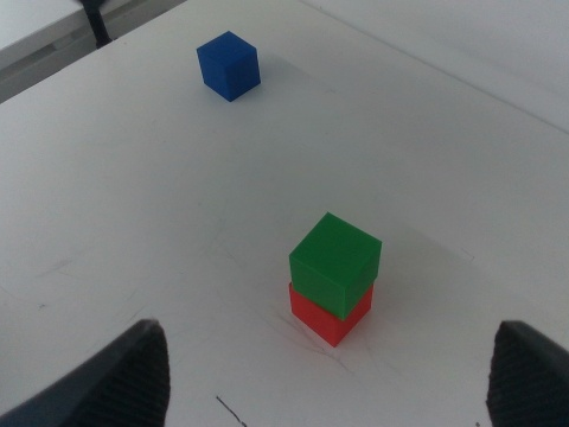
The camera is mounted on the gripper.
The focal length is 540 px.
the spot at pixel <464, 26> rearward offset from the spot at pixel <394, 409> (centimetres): 18.9
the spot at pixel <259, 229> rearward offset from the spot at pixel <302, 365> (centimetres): 8.6
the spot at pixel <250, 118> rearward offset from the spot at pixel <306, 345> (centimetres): 16.8
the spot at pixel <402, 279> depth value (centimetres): 49.2
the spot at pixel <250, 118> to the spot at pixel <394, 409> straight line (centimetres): 35.8
